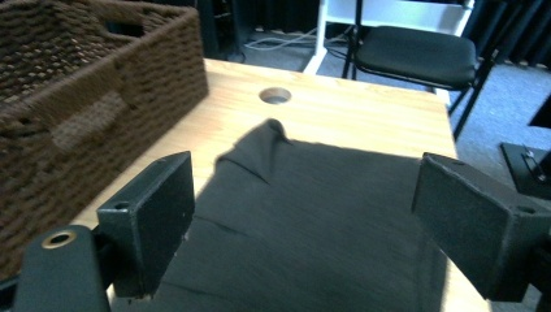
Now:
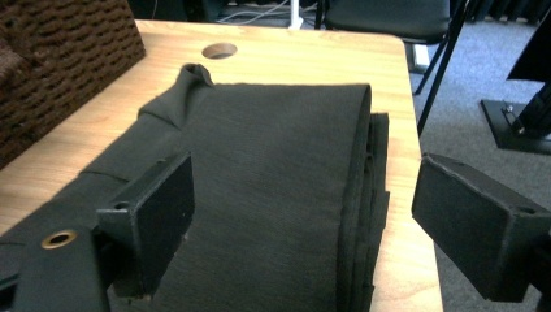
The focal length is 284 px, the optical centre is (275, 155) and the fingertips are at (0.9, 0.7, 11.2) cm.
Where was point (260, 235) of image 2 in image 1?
[346, 288]
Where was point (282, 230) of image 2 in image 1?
[364, 285]
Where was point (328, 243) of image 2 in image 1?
[405, 301]
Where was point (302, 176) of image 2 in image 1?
[380, 238]
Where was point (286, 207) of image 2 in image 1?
[366, 264]
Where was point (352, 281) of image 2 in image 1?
out of view
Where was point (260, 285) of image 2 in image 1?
out of view
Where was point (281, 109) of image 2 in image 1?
[358, 174]
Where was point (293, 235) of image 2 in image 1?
[374, 291]
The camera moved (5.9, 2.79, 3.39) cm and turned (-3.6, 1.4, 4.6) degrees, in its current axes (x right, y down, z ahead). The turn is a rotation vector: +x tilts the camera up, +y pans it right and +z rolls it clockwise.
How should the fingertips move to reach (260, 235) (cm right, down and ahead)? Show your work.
Same point in image 1: (346, 288)
Lens distortion: small
With the camera's turn undone = (346, 288) rotated by (3.6, -1.4, -4.6) degrees = (346, 261)
Shift in x = 346 − 260 = 86 px
Pixels from centre = 346 − 275 = 71 px
Depth = (focal length × move right − pixels from centre × move ahead) ÷ shift = (284 × 5.9 − 71 × 3.39) ÷ 86 = (1675.6 − 240.69) ÷ 86 = 1434.91 ÷ 86 = 16.7 cm
Right of the camera = (x − centre x) × depth ÷ focal length = (260 − 275) × 16.7 ÷ 284 = -0.9 cm
Down from the camera = (y − centre y) × depth ÷ focal length = (235 − 155) × 16.7 ÷ 284 = 4.7 cm
Offset = (right, down, depth) − fingertips = (-0.9, 4.7, 16.7) − (0.9, 0.7, 11.2) = (-1.8, 4.0, 5.5) cm
Would closing now pinch that exact spot? no
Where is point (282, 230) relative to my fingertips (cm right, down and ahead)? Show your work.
Same point in image 1: (364, 285)
Lens distortion: small
With the camera's turn undone = (364, 285) rotated by (3.6, -1.4, -4.6) degrees = (363, 256)
Shift in x = 363 − 282 = 81 px
Pixels from centre = 363 − 275 = 88 px
Depth = (focal length × move right − pixels from centre × move ahead) ÷ shift = (284 × 5.9 − 88 × 3.39) ÷ 81 = (1675.6 − 298.32) ÷ 81 = 1377.28 ÷ 81 = 17.0 cm
Right of the camera = (x − centre x) × depth ÷ focal length = (282 − 275) × 17.0 ÷ 284 = 0.4 cm
Down from the camera = (y − centre y) × depth ÷ focal length = (230 − 155) × 17.0 ÷ 284 = 4.5 cm
Offset = (right, down, depth) − fingertips = (0.4, 4.5, 17.0) − (0.9, 0.7, 11.2) = (-0.5, 3.8, 5.8) cm
Would closing now pinch that exact spot? no
